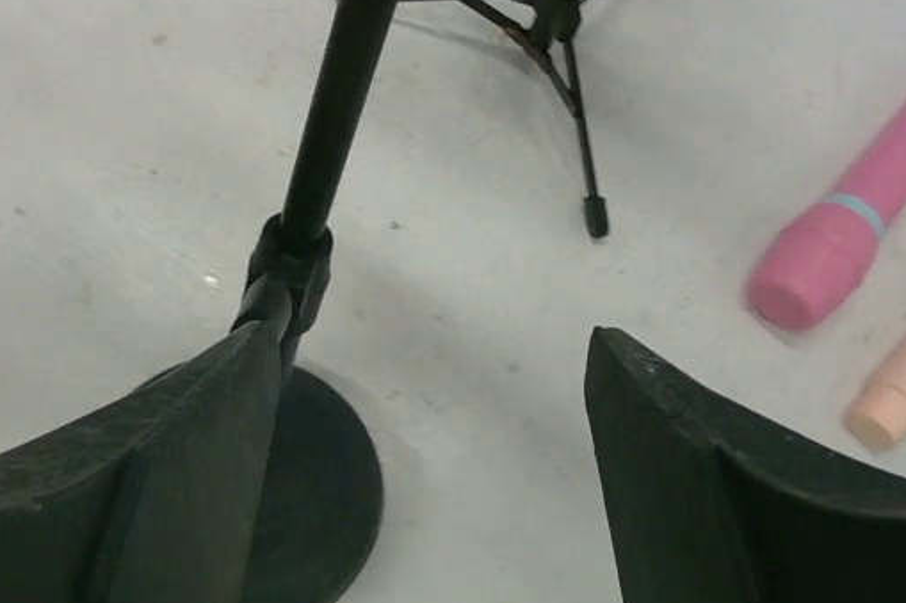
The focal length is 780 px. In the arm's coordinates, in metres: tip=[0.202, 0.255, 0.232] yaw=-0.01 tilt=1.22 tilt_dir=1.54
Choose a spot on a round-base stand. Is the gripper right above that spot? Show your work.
Round-base stand: at (323, 477)
Going straight down, the gripper lands at: (407, 445)
Error right in the picture ~ -0.036 m
Error up in the picture ~ -0.016 m
Picture right, in the arm's axes = (cos(yaw), sin(yaw)) = (cos(-0.01), sin(-0.01)) = (1.000, -0.010)
Picture up, in the arm's axes = (-sin(yaw), cos(yaw)) = (0.010, 1.000)
Move = error right * picture right + error up * picture up = -0.036 * (1.000, -0.010) + (-0.016) * (0.010, 1.000) = (-0.036, -0.016) m
New position = tip + move = (0.202, 0.255) + (-0.036, -0.016) = (0.166, 0.239) m
Length of the move = sqrt((-0.036)**2 + (-0.016)**2) = 0.039 m
Lined up (within 0.02 m)? 0.039 >= 0.02, so no
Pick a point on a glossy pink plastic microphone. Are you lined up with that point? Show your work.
Glossy pink plastic microphone: at (816, 262)
Going straight down, the gripper lands at: (407, 445)
Error right in the picture ~ 0.199 m
Error up in the picture ~ 0.086 m
Picture right, in the arm's axes = (cos(yaw), sin(yaw)) = (cos(-0.01), sin(-0.01)) = (1.000, -0.010)
Picture up, in the arm's axes = (-sin(yaw), cos(yaw)) = (0.010, 1.000)
Move = error right * picture right + error up * picture up = 0.199 * (1.000, -0.010) + 0.086 * (0.010, 1.000) = (0.200, 0.084) m
New position = tip + move = (0.202, 0.255) + (0.200, 0.084) = (0.402, 0.339) m
Length of the move = sqrt(0.200**2 + 0.084**2) = 0.217 m
Lined up (within 0.02 m)? 0.217 >= 0.02, so no
